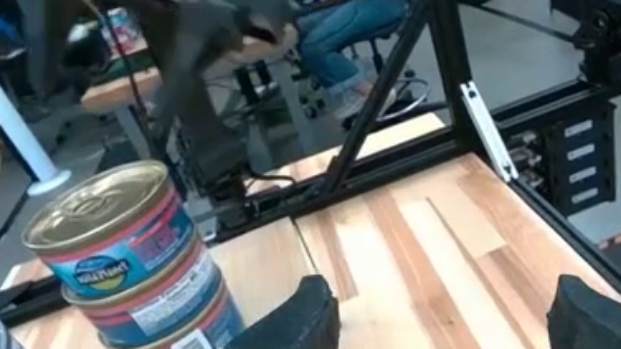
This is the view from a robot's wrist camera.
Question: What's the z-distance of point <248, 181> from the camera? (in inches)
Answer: The distance between the lens and point <248, 181> is 33.5 in.

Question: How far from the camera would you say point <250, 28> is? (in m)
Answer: Seen from the camera, point <250, 28> lies at a depth of 0.357 m.

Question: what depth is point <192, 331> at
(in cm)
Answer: From where the picture was taken, point <192, 331> is about 34.1 cm away.

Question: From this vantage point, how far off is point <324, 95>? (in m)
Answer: Measured from the camera, point <324, 95> is 2.680 m away.

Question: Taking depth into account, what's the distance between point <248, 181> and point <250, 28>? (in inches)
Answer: Point <248, 181> and point <250, 28> sit about 20.0 in from each other.

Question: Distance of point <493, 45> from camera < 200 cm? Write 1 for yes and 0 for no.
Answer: 0

